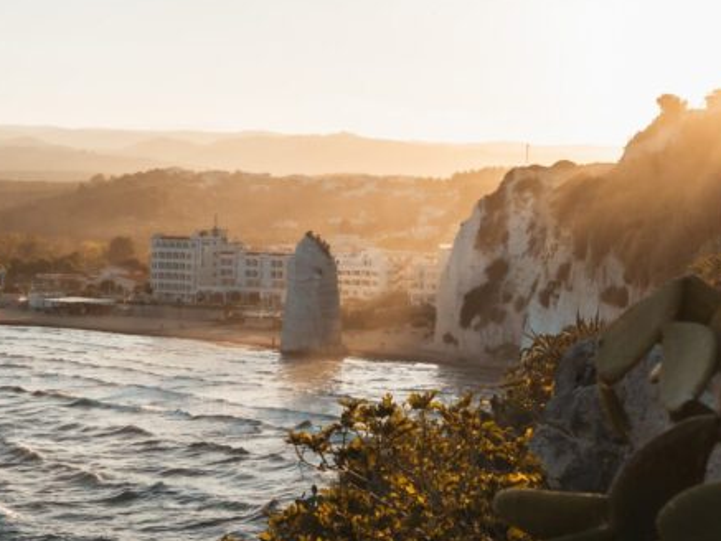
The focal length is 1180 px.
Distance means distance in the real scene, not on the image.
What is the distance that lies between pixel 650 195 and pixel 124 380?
29774 mm

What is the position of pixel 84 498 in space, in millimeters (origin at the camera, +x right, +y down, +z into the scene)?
(-7965, 6610, 33841)

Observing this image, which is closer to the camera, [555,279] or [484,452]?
[484,452]

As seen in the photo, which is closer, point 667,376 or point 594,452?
point 667,376

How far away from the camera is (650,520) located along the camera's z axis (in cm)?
530

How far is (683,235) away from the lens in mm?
46268

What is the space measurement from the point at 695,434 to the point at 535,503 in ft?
3.59

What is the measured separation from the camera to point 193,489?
35228mm

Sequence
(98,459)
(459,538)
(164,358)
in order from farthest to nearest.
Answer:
(164,358) > (98,459) > (459,538)

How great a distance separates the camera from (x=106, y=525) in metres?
30.8

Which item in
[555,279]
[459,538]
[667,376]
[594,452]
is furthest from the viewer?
[555,279]

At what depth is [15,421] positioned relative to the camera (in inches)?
1908

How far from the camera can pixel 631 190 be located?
53.4 m

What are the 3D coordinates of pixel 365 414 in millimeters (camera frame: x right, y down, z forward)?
(42, 1222, 10015)

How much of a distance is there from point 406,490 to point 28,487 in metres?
27.9

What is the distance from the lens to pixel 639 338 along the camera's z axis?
5390 mm

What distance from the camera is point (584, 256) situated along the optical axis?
6076cm

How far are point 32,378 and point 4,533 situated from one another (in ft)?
118

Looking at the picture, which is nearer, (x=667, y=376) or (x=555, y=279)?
(x=667, y=376)

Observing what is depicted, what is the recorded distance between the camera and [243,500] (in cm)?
3315

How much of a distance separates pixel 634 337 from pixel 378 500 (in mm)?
5038

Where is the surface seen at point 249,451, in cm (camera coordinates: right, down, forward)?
(-392, 641, 4179)

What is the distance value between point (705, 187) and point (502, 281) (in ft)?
84.9
